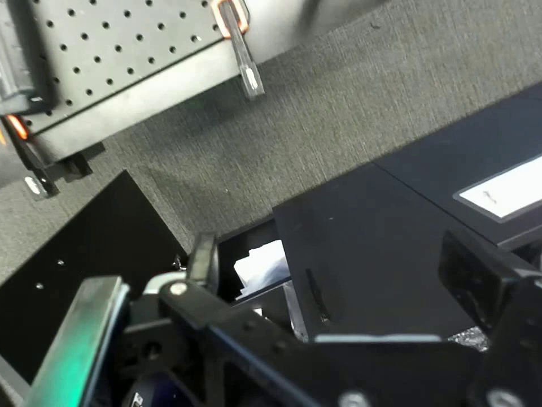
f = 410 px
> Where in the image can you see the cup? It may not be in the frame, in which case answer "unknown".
unknown
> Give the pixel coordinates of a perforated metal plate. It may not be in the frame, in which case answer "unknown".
(145, 51)
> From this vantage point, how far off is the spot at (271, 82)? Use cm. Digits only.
116
